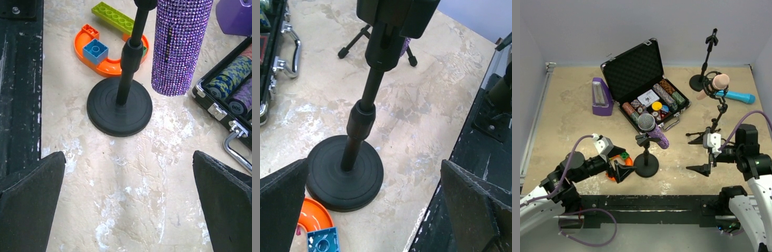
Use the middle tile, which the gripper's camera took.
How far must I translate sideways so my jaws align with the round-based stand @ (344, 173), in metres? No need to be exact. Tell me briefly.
That's 0.05 metres left.
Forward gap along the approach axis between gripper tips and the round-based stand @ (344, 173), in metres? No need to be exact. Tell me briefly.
Around 0.07 metres forward.
